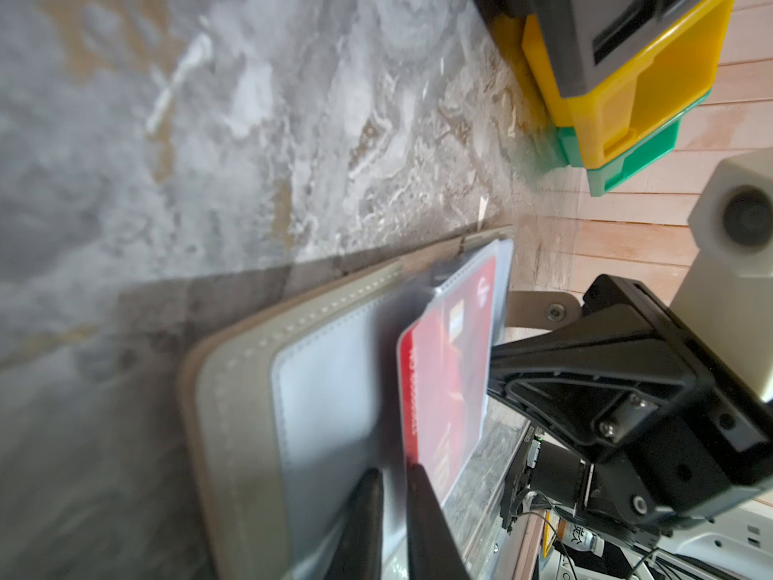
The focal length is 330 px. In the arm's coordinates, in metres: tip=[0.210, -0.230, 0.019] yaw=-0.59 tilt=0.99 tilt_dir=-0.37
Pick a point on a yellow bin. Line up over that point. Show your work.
Yellow bin: pixel (665, 77)
Where the gripper would land: (363, 472)
Gap right in the image ≈ 0.205 m
Gap up in the image ≈ 0.137 m
Image right, in the arm's axes = (cos(yaw), sin(yaw)) = (cos(-0.59), sin(-0.59)) = (0.831, -0.556)
Image up, in the arm's axes = (-sin(yaw), cos(yaw)) = (0.556, 0.831)
Move = gap right × image right + gap up × image up = 0.205 × (0.831, -0.556) + 0.137 × (0.556, 0.831) = (0.247, 0.000) m
Goal = tip + move = (0.210, -0.230) + (0.247, 0.000) = (0.457, -0.230) m
Length of the move = √(0.247² + 0.000²) = 0.247 m
Lined up already (within 0.02 m)? 0.247 ≥ 0.02, so no
